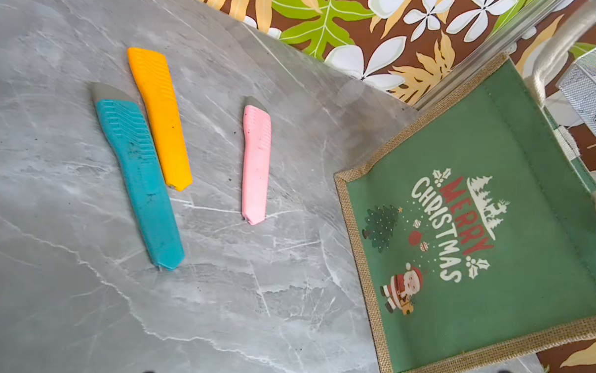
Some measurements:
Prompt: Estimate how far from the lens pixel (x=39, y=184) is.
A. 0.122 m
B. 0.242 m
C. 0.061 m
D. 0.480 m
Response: B

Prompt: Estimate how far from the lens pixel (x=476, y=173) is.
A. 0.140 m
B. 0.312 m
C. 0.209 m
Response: B

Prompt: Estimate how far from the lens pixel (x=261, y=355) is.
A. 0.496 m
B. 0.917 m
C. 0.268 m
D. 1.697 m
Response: C

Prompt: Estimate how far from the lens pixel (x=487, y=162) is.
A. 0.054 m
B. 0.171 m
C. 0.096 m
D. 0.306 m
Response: D

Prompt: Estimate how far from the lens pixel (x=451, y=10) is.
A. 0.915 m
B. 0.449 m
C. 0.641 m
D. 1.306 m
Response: C

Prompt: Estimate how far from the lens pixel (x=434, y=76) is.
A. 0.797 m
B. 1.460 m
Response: A

